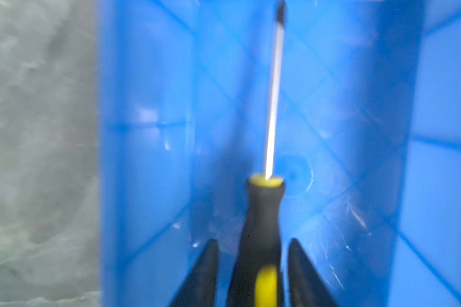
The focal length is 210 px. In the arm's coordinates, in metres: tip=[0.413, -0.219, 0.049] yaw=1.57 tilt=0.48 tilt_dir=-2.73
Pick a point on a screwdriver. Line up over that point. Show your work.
Screwdriver: at (256, 298)
Spot straight below the gripper: (263, 222)
Offset right in the picture ~ 0.008 m, ignoring height (the point only appears left of the landing spot because of the viewpoint)
Offset up in the picture ~ 0.004 m
Picture right, in the arm's axes = (cos(yaw), sin(yaw)) = (cos(1.57), sin(1.57)) = (0.001, 1.000)
Picture up, in the arm's axes = (-sin(yaw), cos(yaw)) = (-1.000, 0.001)
Move = offset right * picture right + offset up * picture up = 0.008 * (0.001, 1.000) + 0.004 * (-1.000, 0.001) = (-0.004, 0.008) m
New position = tip + move = (0.413, -0.219) + (-0.004, 0.008) = (0.409, -0.211) m
Distance to move = sqrt((-0.004)**2 + 0.008**2) = 0.009 m
Lined up before moving (within 0.02 m)? 0.009 < 0.02, so yes
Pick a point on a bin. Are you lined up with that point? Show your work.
Bin: at (377, 59)
Spot straight below the gripper: (263, 222)
Offset right in the picture ~ 0.058 m
Offset up in the picture ~ 0.082 m
Picture right, in the arm's axes = (cos(yaw), sin(yaw)) = (cos(1.57), sin(1.57)) = (0.001, 1.000)
Picture up, in the arm's axes = (-sin(yaw), cos(yaw)) = (-1.000, 0.001)
Move = offset right * picture right + offset up * picture up = 0.058 * (0.001, 1.000) + 0.082 * (-1.000, 0.001) = (-0.082, 0.058) m
New position = tip + move = (0.413, -0.219) + (-0.082, 0.058) = (0.331, -0.161) m
Distance to move = sqrt((-0.082)**2 + 0.058**2) = 0.100 m
Lined up (within 0.02 m)? 0.100 >= 0.02, so no
